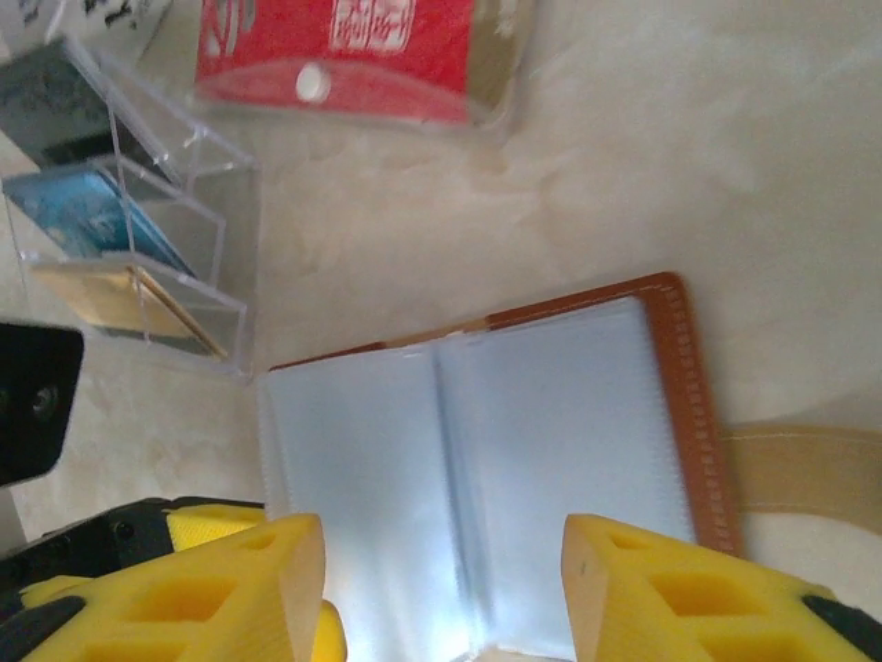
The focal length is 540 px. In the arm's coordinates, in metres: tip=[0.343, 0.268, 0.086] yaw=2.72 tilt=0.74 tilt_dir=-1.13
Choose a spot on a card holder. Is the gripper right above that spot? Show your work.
Card holder: at (692, 414)
Spot straight below the gripper: (580, 466)
Gap right in the picture ≈ 0.028 m
Gap up in the picture ≈ 0.016 m
Picture right, in the arm's axes = (cos(yaw), sin(yaw)) = (cos(2.72), sin(2.72)) = (-0.912, 0.409)
Picture up, in the arm's axes = (-sin(yaw), cos(yaw)) = (-0.409, -0.912)
Move = gap right × picture right + gap up × picture up = 0.028 × (-0.912, 0.409) + 0.016 × (-0.409, -0.912) = (-0.032, -0.003) m
New position = tip + move = (0.343, 0.268) + (-0.032, -0.003) = (0.311, 0.265) m
Distance to move = √((-0.032)² + (-0.003)²) = 0.032 m
Lined up (within 0.02 m)? 0.032 ≥ 0.02, so no
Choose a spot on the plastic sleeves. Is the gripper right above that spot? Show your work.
Plastic sleeves: at (551, 429)
Spot straight below the gripper: (580, 466)
Gap right in the picture ≈ -0.009 m
Gap up in the picture ≈ 0.009 m
Picture right, in the arm's axes = (cos(yaw), sin(yaw)) = (cos(2.72), sin(2.72)) = (-0.912, 0.409)
Picture up, in the arm's axes = (-sin(yaw), cos(yaw)) = (-0.409, -0.912)
Move = gap right × picture right + gap up × picture up = -0.009 × (-0.912, 0.409) + 0.009 × (-0.409, -0.912) = (0.005, -0.012) m
New position = tip + move = (0.343, 0.268) + (0.005, -0.012) = (0.348, 0.256) m
Distance to move = √(0.005² + (-0.012)²) = 0.013 m
Lined up (within 0.02 m)? 0.013 < 0.02, so yes
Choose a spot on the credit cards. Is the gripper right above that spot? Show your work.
Credit cards: at (98, 228)
Spot straight below the gripper: (580, 466)
Gap right in the picture ≈ -0.189 m
Gap up in the picture ≈ 0.081 m
Picture right, in the arm's axes = (cos(yaw), sin(yaw)) = (cos(2.72), sin(2.72)) = (-0.912, 0.409)
Picture up, in the arm's axes = (-sin(yaw), cos(yaw)) = (-0.409, -0.912)
Move = gap right × picture right + gap up × picture up = -0.189 × (-0.912, 0.409) + 0.081 × (-0.409, -0.912) = (0.139, -0.151) m
New position = tip + move = (0.343, 0.268) + (0.139, -0.151) = (0.482, 0.117) m
Distance to move = √(0.139² + (-0.151)²) = 0.205 m
Lined up (within 0.02 m)? 0.205 ≥ 0.02, so no
